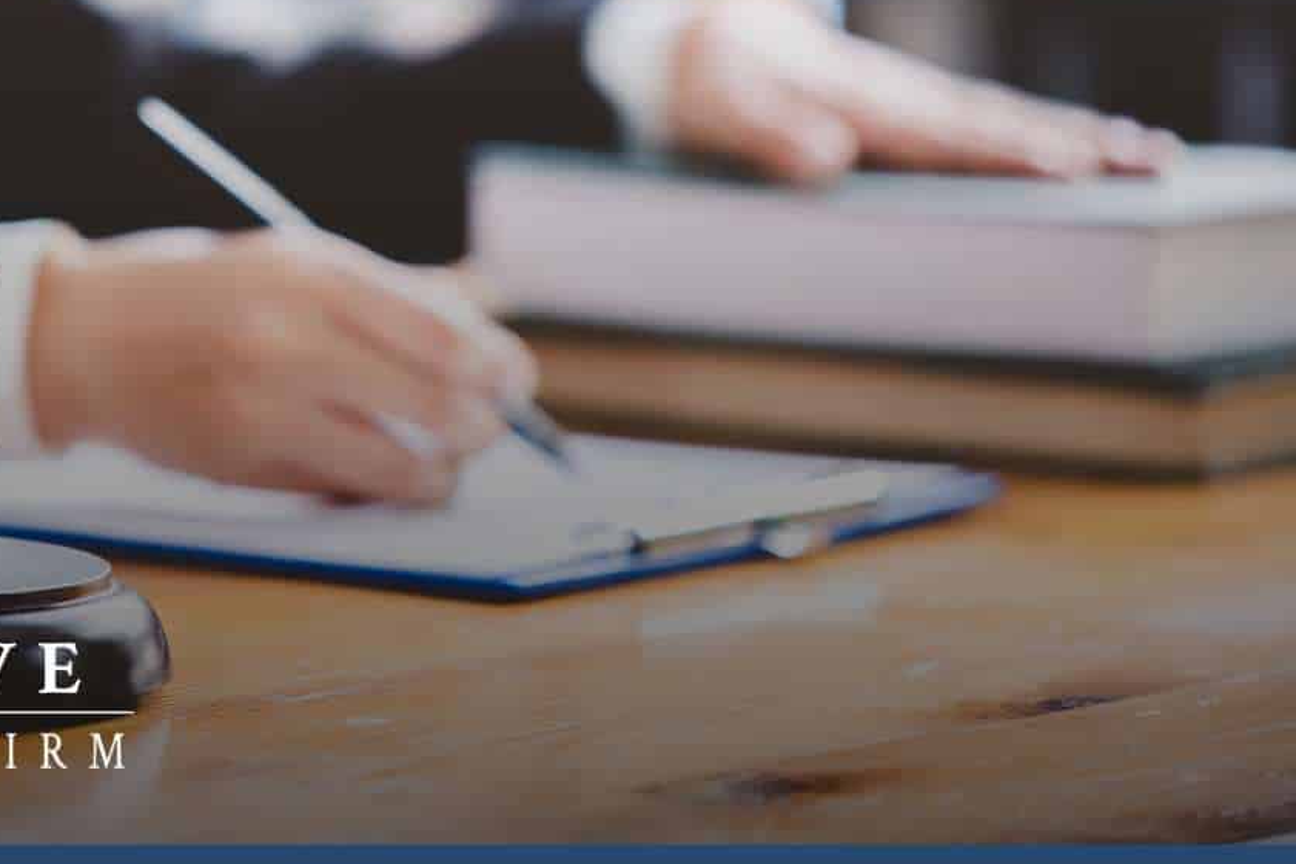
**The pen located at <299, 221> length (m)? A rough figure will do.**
0.14

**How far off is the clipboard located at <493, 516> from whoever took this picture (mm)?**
895

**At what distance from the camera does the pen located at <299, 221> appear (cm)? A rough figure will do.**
98

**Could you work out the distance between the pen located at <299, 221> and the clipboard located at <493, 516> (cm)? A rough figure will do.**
12

